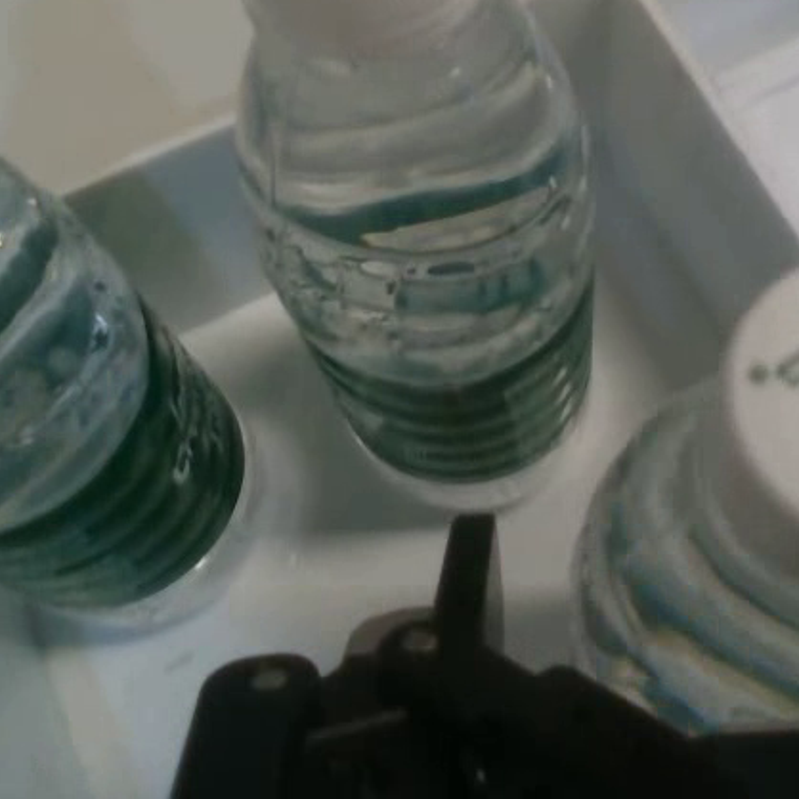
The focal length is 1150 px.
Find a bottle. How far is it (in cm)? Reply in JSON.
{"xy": [413, 138], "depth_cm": 16.2}
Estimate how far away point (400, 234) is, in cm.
17.5
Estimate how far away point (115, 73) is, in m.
0.362
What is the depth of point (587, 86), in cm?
31.2
